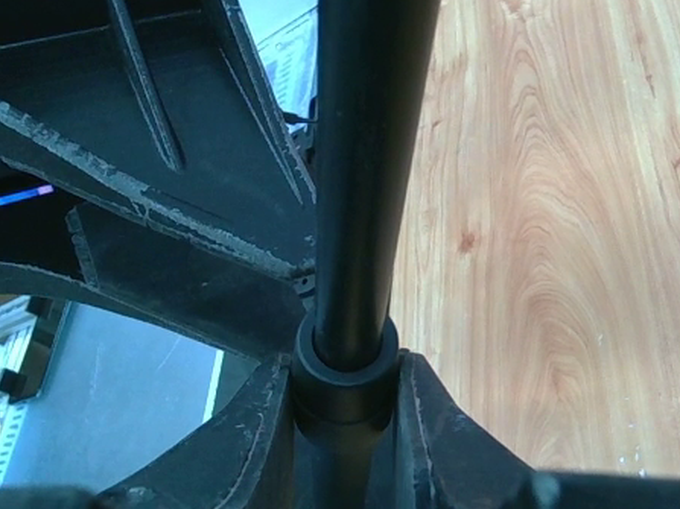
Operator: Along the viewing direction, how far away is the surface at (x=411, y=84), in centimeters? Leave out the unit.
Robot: 6.8
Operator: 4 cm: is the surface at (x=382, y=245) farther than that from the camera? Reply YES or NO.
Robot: YES
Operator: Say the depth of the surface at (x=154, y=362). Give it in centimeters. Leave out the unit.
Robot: 63.5
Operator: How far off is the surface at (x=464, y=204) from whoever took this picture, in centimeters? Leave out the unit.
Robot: 47.9
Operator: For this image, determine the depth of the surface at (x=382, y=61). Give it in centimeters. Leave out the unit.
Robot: 6.5
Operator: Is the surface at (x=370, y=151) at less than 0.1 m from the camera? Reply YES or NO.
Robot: YES
